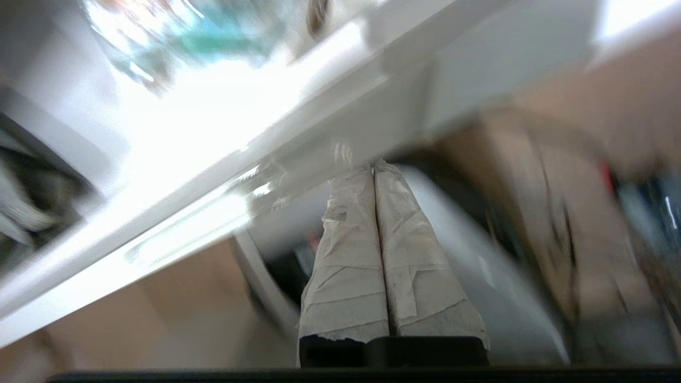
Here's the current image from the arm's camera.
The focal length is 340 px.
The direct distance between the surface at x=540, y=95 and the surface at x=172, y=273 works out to 45 inches.
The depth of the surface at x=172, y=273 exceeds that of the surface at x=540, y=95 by 21 inches.
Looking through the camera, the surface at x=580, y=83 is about 23 inches away.
